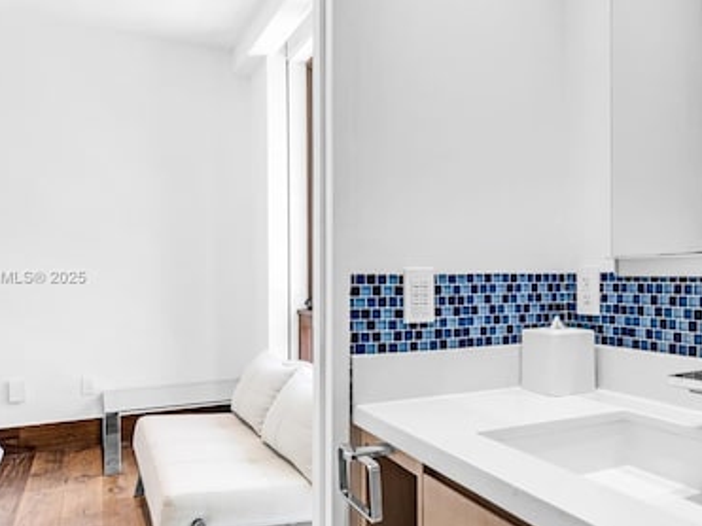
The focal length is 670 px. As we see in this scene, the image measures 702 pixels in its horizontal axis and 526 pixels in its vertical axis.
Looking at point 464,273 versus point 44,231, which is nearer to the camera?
point 464,273

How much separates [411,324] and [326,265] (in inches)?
8.1

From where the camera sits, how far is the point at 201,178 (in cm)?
445

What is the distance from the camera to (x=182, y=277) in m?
4.43

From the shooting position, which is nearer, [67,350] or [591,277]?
[591,277]

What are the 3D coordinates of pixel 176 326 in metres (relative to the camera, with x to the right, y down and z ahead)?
(-1.07, 0.40, 4.41)

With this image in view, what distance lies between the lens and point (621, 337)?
1.34 meters

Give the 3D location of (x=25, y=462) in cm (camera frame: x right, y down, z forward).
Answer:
(-176, 110, 396)

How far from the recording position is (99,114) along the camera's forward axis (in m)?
4.30

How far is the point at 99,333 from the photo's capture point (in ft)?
14.0

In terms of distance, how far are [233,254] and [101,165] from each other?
93 centimetres

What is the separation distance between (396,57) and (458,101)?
0.52ft

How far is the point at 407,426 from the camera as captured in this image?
1.09m

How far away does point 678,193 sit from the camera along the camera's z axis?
123 centimetres

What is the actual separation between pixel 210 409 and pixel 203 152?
1.62 meters

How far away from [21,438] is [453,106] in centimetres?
369

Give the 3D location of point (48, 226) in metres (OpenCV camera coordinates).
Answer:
(-1.72, -0.21, 4.19)

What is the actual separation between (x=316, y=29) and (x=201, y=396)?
9.31 ft

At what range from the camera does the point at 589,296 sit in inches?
56.3

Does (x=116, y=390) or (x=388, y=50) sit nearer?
(x=388, y=50)

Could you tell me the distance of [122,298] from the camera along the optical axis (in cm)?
431
